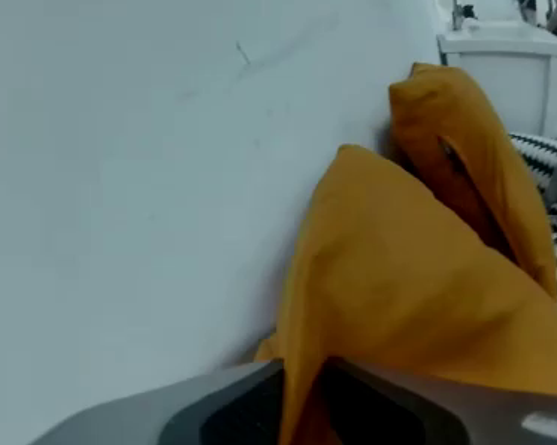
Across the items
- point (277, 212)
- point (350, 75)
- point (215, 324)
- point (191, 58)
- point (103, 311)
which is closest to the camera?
point (103, 311)

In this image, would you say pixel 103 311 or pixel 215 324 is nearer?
pixel 103 311

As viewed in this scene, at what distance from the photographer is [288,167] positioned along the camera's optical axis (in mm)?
214

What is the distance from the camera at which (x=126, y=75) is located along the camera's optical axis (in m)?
0.116

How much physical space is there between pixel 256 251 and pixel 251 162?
77 mm

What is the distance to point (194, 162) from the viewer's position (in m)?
0.154

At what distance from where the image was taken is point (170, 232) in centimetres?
14.7

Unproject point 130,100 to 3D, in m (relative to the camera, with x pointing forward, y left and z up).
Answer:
(0.121, 0.090, 0.076)

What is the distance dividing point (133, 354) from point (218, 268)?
9.0cm

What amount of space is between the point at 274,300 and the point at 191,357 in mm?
93

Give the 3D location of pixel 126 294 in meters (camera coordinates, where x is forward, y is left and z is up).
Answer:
(0.128, 0.099, -0.044)

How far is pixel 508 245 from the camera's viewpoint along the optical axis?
0.724ft

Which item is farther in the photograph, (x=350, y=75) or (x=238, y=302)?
(x=350, y=75)

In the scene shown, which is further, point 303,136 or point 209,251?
point 303,136

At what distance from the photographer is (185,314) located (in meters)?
0.156

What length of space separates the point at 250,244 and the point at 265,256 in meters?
0.021

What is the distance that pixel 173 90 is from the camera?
0.451ft

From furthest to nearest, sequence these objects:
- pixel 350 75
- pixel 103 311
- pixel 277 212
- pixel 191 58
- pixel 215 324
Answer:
pixel 350 75 > pixel 277 212 > pixel 215 324 > pixel 191 58 > pixel 103 311

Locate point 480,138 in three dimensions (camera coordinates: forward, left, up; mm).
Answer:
(204, -235, 109)

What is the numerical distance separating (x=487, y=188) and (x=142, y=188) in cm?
35.6

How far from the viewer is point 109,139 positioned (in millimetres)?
116

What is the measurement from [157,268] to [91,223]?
0.050m

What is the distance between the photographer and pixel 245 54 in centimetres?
16.8
